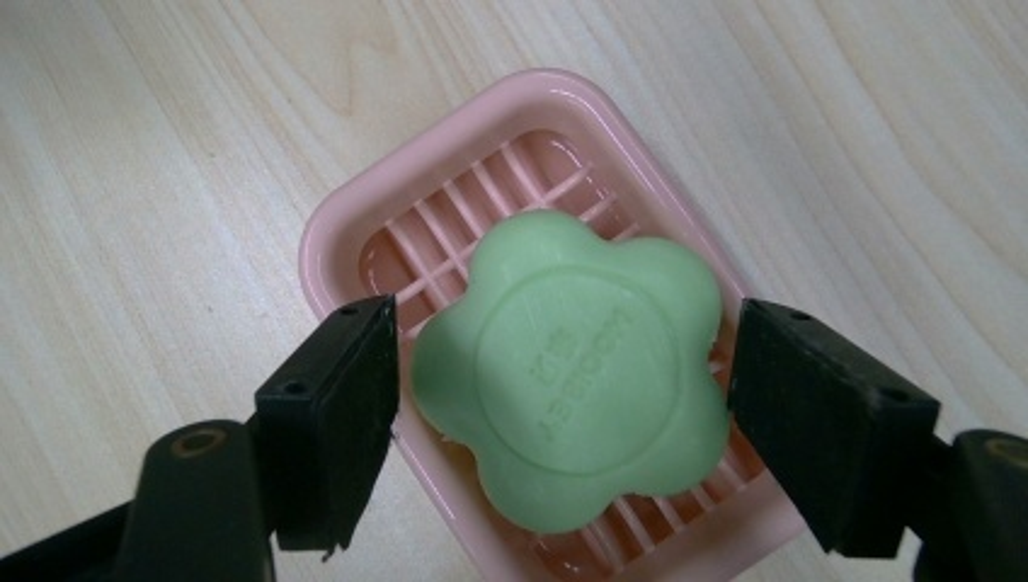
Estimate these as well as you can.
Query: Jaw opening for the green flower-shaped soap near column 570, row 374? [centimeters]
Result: 5.7 centimeters, roughly.
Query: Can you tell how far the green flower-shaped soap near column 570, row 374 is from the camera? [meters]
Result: I'd say 0.098 meters.
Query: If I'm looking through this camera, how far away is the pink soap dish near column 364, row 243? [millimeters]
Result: Looks like 129 millimeters.
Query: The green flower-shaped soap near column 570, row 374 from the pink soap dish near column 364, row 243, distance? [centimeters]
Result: I get 6.2 centimeters.
